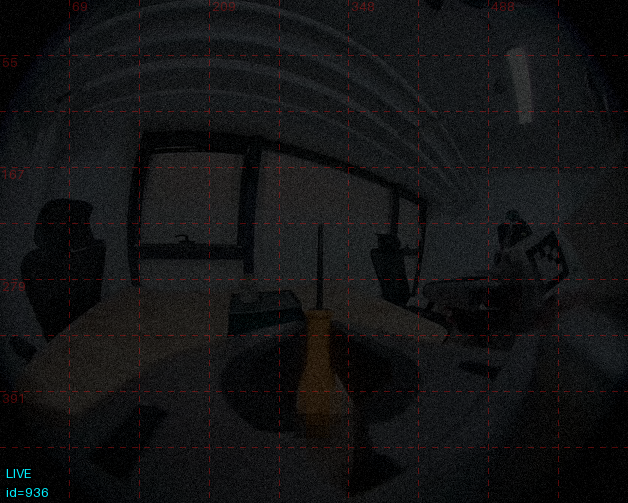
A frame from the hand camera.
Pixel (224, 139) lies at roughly 0.801m from the camera.
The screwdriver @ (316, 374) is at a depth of 0.095m.
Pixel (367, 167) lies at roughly 1.331m from the camera.
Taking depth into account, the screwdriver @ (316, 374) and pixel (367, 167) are 1.643m apart.
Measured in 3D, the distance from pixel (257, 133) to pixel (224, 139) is 0.241m.
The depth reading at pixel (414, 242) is 2.111m.
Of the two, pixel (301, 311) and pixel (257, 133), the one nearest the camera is pixel (301, 311).
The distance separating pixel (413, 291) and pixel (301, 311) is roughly 2.615m.
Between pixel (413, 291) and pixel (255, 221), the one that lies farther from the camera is pixel (413, 291).
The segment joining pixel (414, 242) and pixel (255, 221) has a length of 2.308m.
